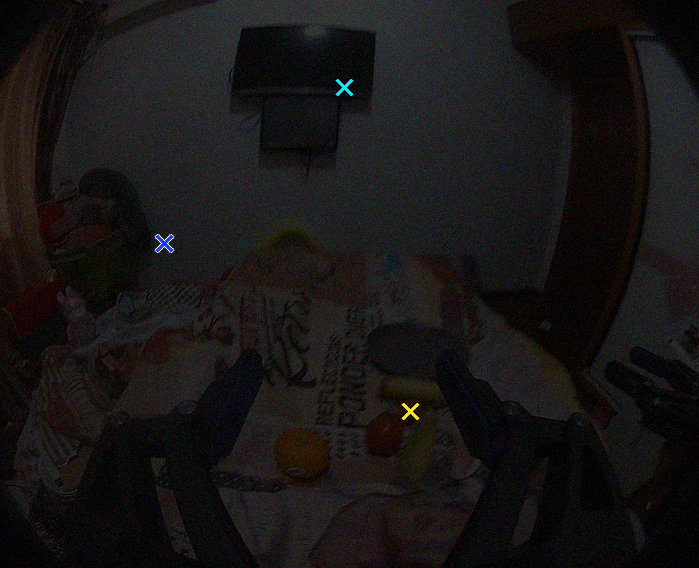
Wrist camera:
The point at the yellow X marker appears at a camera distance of 33.0 centimetres.
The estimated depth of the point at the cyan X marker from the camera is 112.9 centimetres.
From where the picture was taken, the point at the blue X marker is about 132.5 centimetres away.
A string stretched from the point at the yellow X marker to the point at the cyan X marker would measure 143.2 centimetres.
